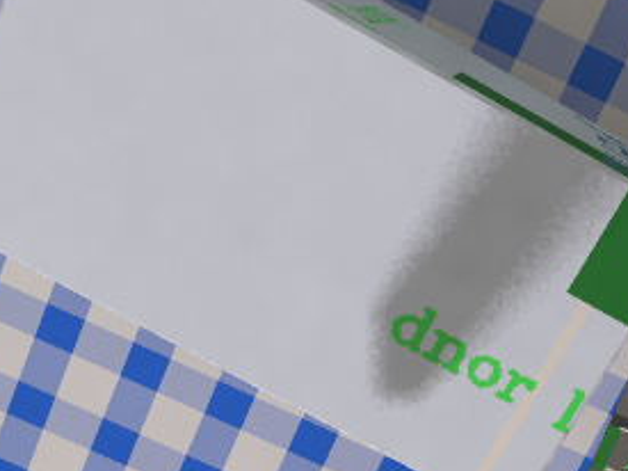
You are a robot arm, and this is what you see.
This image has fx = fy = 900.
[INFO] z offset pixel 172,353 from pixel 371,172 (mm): 77
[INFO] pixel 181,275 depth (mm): 147
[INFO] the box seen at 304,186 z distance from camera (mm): 139
